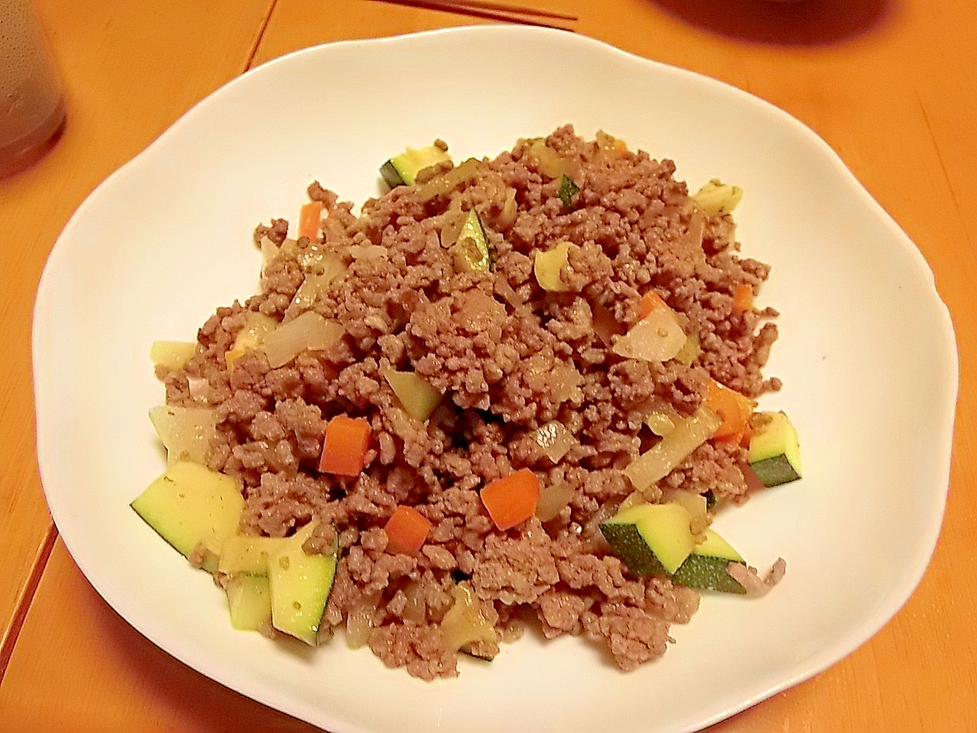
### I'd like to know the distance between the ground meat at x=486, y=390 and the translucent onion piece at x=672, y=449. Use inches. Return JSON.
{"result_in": 2.1}

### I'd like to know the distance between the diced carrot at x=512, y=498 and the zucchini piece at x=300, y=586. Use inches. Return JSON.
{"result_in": 2.2}

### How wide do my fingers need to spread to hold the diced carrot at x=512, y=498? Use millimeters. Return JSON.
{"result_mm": 13}

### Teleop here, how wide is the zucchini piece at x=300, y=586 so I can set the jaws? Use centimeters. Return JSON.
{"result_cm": 1.5}

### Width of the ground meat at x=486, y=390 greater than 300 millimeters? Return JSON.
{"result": false}

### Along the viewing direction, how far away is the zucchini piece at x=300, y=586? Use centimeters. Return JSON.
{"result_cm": 31.0}

